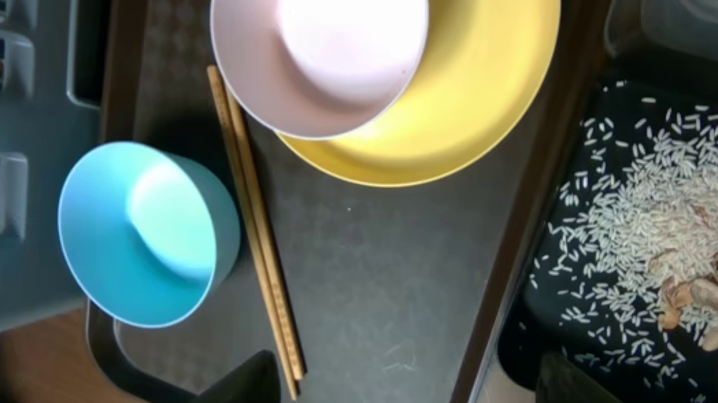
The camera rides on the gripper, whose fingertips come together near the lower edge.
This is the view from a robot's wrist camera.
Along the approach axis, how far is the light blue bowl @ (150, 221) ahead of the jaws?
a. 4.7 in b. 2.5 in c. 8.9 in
c. 8.9 in
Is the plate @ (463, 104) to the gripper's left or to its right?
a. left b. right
b. right
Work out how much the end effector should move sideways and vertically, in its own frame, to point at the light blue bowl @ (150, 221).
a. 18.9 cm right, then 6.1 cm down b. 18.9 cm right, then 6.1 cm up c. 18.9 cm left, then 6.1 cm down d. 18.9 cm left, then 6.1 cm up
c. 18.9 cm left, then 6.1 cm down
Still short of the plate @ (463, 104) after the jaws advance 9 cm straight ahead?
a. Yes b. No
a. Yes
